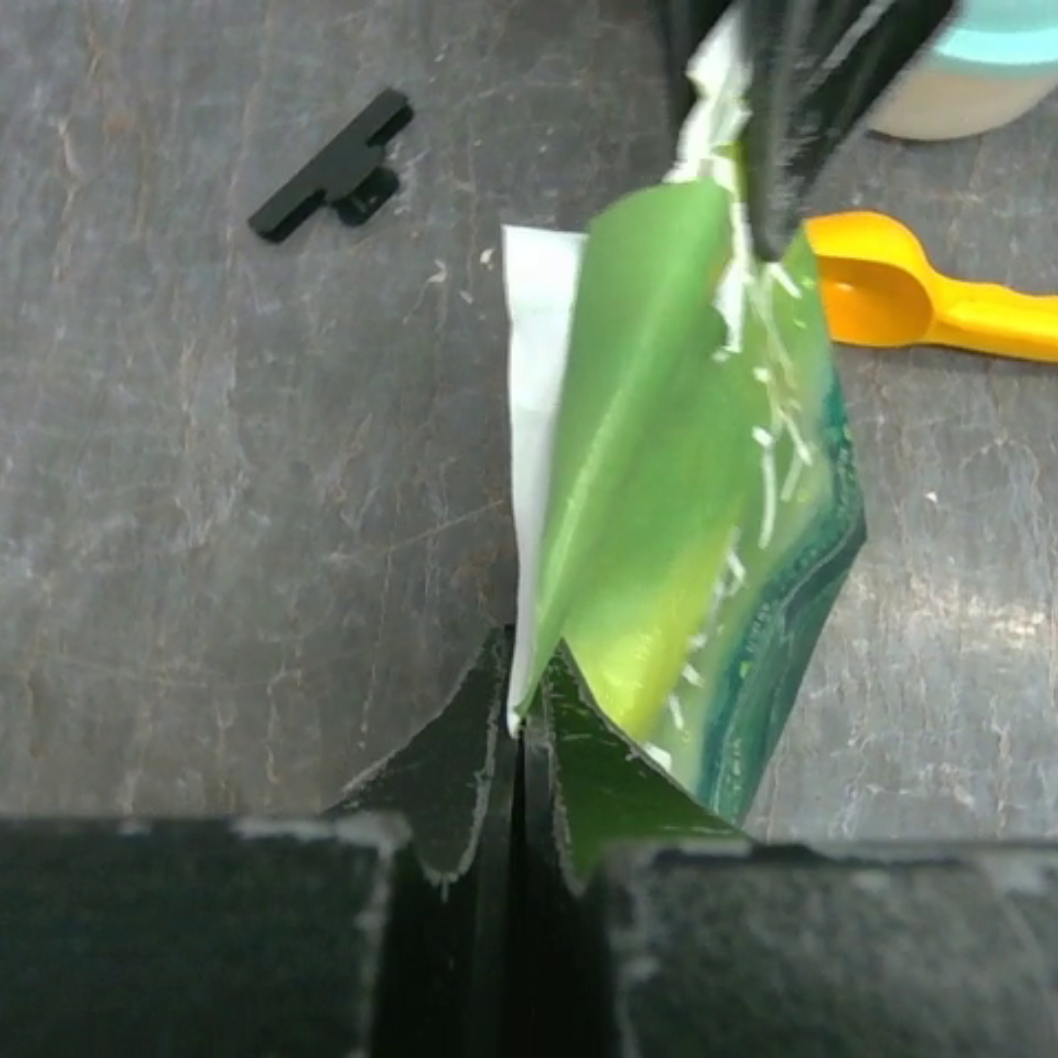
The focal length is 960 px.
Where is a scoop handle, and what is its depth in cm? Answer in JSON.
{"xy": [1043, 329], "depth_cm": 40.3}
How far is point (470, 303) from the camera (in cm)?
45.6
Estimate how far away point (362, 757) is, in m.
0.41
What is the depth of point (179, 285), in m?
0.47
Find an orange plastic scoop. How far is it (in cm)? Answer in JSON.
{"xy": [900, 303], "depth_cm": 40.2}
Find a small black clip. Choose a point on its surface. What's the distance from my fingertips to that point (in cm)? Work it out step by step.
Where the fingertips would meet: at (524, 651), depth ~ 14.9 cm
Small black clip: at (342, 181), depth ~ 45.8 cm
Forward = object depth - fingertip depth = 45.8 - 14.9 = 30.9 cm
Right of the fingertips ~ -9.1 cm
Down from the fingertips ~ -18.7 cm
Total distance = sqrt(forward**2 + right**2 + down**2) = sqrt(30.9**2 + (-9.1)**2 + (-18.7)**2) = 37.2 cm
